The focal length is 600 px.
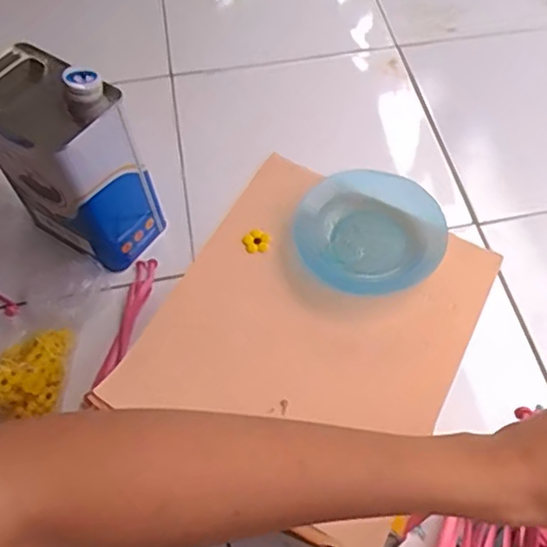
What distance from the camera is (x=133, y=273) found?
0.808 meters

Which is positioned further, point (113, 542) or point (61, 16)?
point (61, 16)

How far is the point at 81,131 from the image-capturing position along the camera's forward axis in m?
0.621

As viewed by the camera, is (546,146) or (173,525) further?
(546,146)

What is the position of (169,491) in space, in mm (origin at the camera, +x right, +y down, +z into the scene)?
(-39, 83, 241)

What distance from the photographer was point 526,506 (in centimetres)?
27.3

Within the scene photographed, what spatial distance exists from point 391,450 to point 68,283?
22.84 inches

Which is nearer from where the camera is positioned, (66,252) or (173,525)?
(173,525)

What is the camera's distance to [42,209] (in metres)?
0.759

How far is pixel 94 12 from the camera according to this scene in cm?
131.1

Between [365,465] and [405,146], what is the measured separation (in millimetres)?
792

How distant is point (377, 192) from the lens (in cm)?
53.5

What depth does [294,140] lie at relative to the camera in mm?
975

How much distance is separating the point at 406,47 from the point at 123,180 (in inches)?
22.59

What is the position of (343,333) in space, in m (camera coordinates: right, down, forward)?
(0.058, 0.049, 0.496)

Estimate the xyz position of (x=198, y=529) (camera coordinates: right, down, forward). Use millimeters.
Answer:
(-29, 102, 250)

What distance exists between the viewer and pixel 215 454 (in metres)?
0.248

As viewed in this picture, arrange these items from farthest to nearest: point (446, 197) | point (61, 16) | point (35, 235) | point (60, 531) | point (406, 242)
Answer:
point (61, 16)
point (446, 197)
point (35, 235)
point (406, 242)
point (60, 531)

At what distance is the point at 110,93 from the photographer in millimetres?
641

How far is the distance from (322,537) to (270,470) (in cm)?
17.5

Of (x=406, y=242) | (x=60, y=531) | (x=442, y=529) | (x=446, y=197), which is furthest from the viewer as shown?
(x=446, y=197)

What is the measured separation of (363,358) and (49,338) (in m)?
0.400

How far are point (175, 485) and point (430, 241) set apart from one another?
0.331 metres
